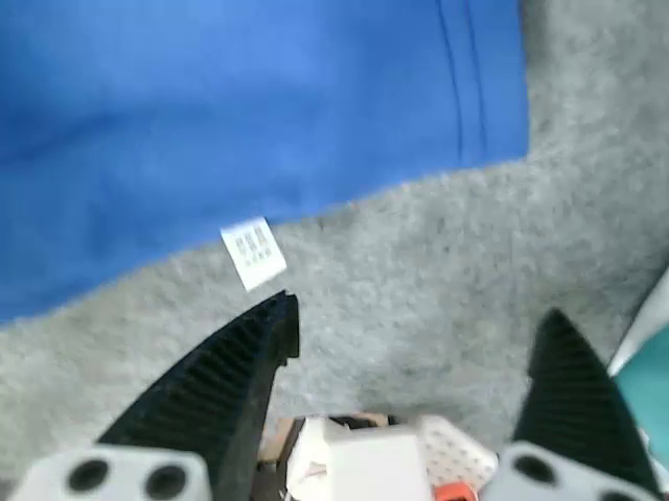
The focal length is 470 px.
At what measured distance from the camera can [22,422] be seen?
246mm

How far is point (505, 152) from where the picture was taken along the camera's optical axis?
0.142m

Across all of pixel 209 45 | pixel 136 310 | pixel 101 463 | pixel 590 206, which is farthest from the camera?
pixel 136 310

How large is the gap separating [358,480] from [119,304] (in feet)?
0.402

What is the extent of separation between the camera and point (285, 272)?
0.589 feet

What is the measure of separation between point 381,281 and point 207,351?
90 mm

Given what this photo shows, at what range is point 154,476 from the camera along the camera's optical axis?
0.071 metres

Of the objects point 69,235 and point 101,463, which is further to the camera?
point 69,235

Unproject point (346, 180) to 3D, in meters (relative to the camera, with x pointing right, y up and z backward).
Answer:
(0.006, 0.021, -0.152)

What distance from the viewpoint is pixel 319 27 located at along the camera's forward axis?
126 millimetres

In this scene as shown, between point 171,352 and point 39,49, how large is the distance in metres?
0.128

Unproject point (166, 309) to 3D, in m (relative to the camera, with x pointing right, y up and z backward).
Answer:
(-0.065, -0.026, -0.192)

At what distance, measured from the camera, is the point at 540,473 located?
0.242 feet

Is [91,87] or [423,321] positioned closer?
[91,87]

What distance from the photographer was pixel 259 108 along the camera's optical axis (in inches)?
5.49

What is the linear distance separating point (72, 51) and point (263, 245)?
82 mm

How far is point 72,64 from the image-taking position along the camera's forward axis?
0.132 metres

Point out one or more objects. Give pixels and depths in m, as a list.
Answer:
- thin white tag [254,253]: 0.173 m
